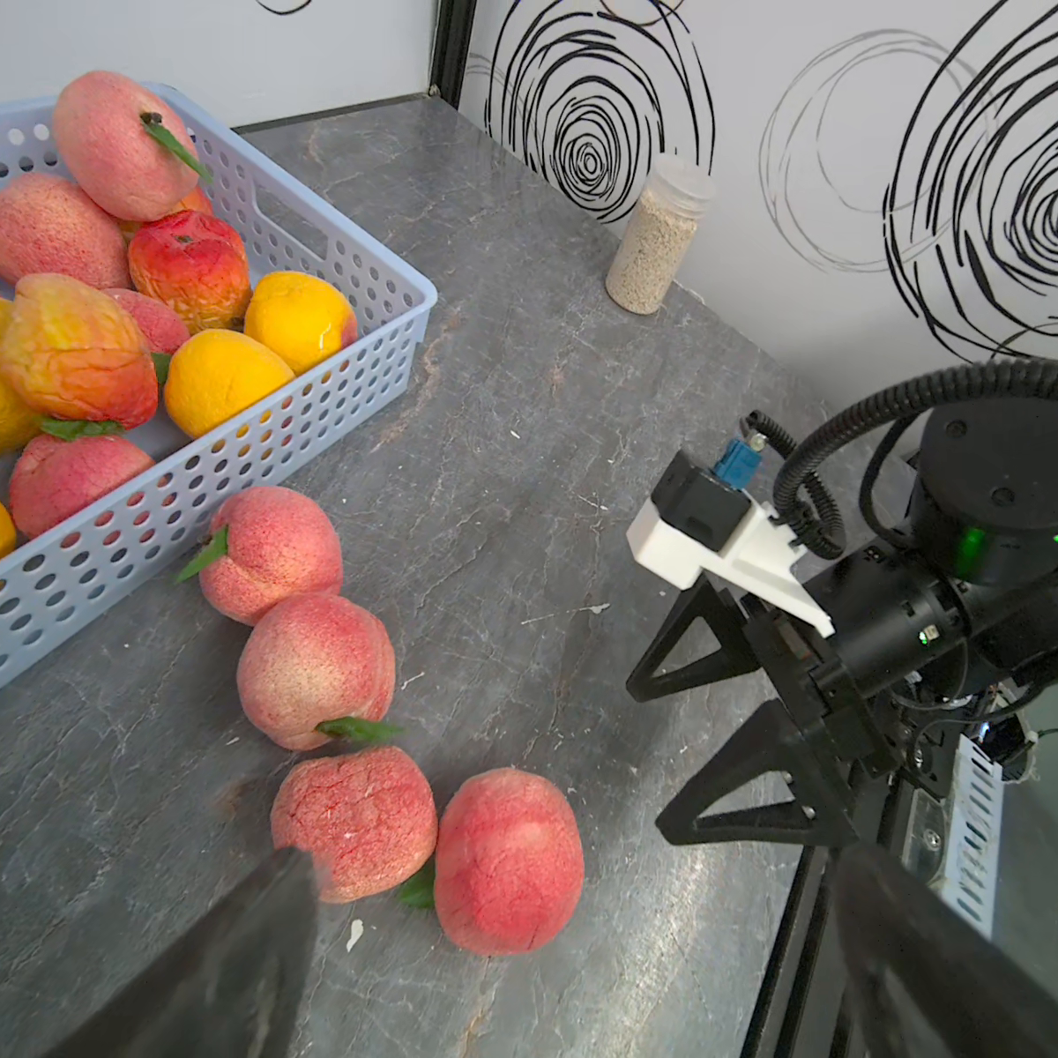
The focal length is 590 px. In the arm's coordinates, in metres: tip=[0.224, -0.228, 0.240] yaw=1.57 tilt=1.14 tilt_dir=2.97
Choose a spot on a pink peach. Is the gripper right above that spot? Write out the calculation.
Pink peach: at (317, 663)
Spot straight below the gripper: (398, 961)
Offset right in the picture ≈ -0.059 m
Offset up in the picture ≈ 0.097 m
Picture right, in the arm's axes = (cos(yaw), sin(yaw)) = (cos(1.57), sin(1.57)) = (0.001, 1.000)
Picture up, in the arm's axes = (-sin(yaw), cos(yaw)) = (-1.000, 0.001)
Move = offset right · picture right + offset up · picture up = -0.059 · (0.001, 1.000) + 0.097 · (-1.000, 0.001) = (-0.097, -0.059) m
Target = tip + move = (0.224, -0.228) + (-0.097, -0.059) = (0.127, -0.287) m
Length of the move = √((-0.097)² + (-0.059)²) = 0.114 m
Lined up (within 0.02 m)? 0.114 ≥ 0.02, so no
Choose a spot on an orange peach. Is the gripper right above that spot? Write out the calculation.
Orange peach: at (77, 365)
Spot straight below the gripper: (398, 961)
Offset right in the picture ≈ -0.191 m
Offset up in the picture ≈ 0.205 m
Picture right, in the arm's axes = (cos(yaw), sin(yaw)) = (cos(1.57), sin(1.57)) = (0.001, 1.000)
Picture up, in the arm's axes = (-sin(yaw), cos(yaw)) = (-1.000, 0.001)
Move = offset right · picture right + offset up · picture up = -0.191 · (0.001, 1.000) + 0.205 · (-1.000, 0.001) = (-0.205, -0.191) m
Target = tip + move = (0.224, -0.228) + (-0.205, -0.191) = (0.019, -0.419) m
Length of the move = √((-0.205)² + (-0.191)²) = 0.280 m
Lined up (within 0.02 m)? 0.280 ≥ 0.02, so no
